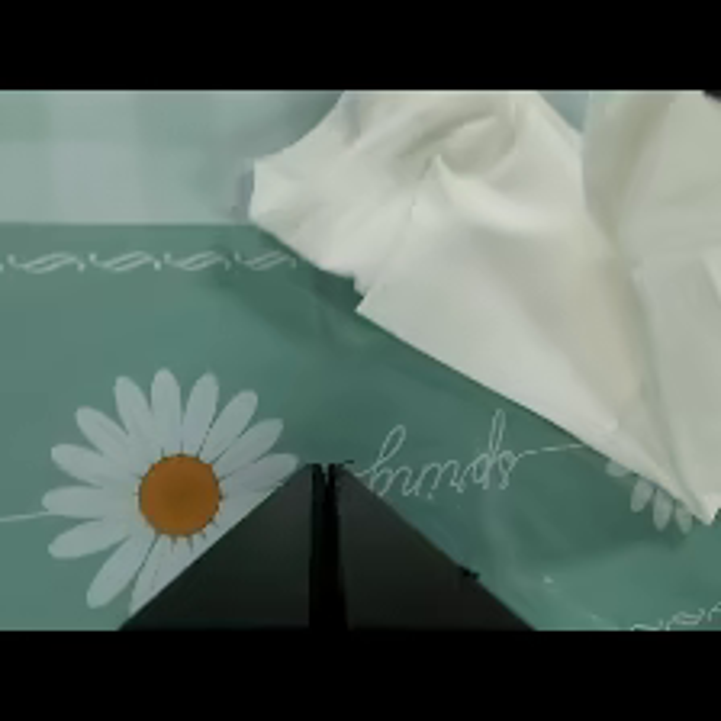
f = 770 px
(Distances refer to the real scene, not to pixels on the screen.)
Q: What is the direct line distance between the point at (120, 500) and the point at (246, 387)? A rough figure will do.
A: ~8 centimeters
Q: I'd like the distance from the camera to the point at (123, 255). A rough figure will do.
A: ~36 centimeters
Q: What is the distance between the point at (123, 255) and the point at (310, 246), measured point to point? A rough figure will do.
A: ~9 centimeters
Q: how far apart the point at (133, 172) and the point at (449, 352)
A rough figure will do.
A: ~19 centimeters
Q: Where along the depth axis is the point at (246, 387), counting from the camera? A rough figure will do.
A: ~38 centimeters
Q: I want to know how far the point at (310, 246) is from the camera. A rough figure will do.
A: ~40 centimeters
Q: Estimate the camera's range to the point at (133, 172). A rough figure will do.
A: ~37 centimeters
